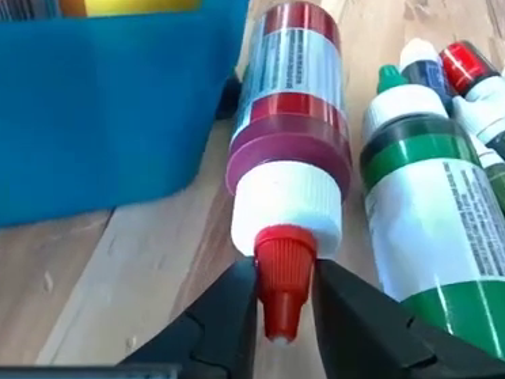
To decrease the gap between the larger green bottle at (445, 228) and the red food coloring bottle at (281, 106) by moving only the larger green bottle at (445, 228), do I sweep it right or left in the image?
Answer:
left
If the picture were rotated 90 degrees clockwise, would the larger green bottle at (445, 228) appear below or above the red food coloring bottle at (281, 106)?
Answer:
below
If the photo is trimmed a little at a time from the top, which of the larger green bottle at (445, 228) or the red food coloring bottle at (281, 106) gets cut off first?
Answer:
the red food coloring bottle
